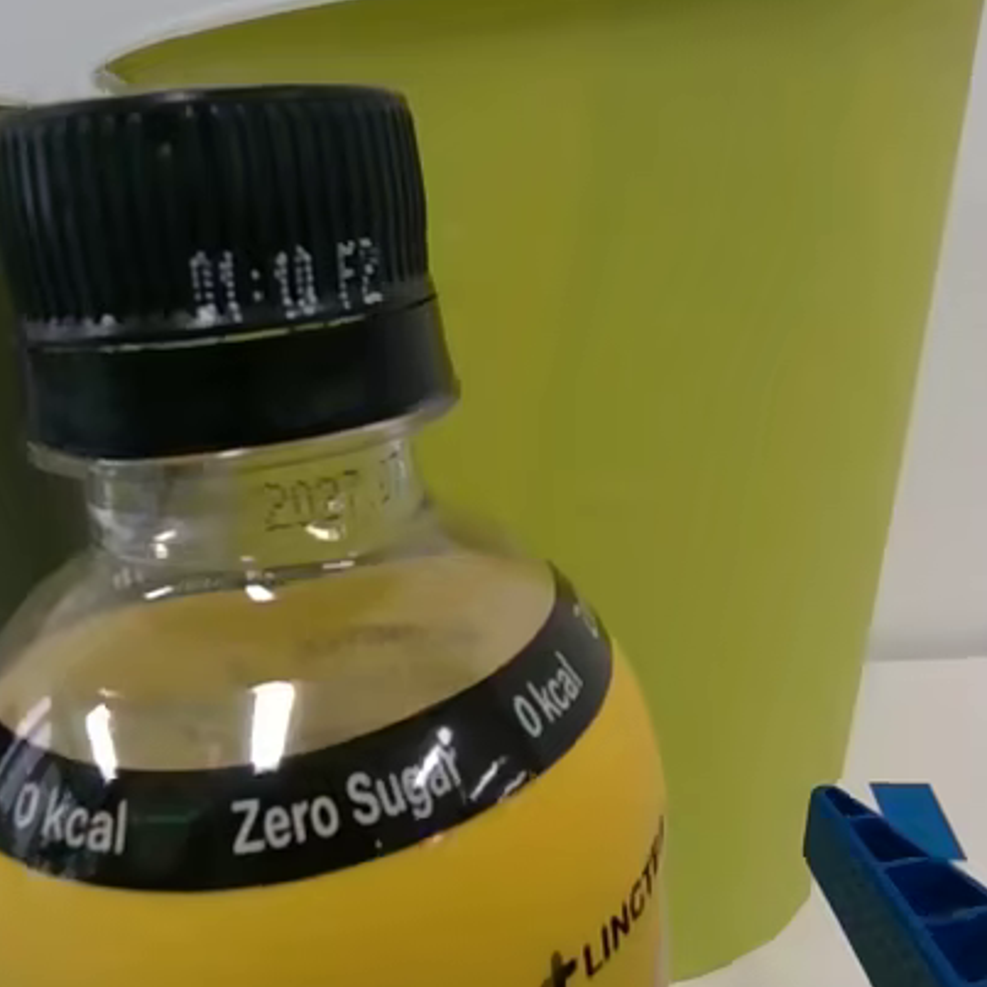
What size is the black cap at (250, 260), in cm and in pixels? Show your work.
Actual span ≈ 2.8 cm
Edge pixels: (10, 297), (427, 234)
Span in pixels = sqrt((427 - 10)^2 + (297 - 234)^2) = 422 px
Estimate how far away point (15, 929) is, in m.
0.061
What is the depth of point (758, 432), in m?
0.188
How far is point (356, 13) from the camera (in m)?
0.149
